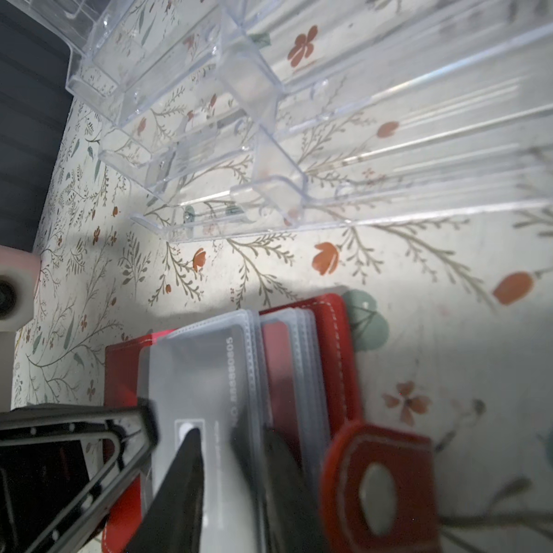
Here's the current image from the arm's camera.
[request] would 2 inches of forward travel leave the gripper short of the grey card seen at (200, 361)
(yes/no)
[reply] no
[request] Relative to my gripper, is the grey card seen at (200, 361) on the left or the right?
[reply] left
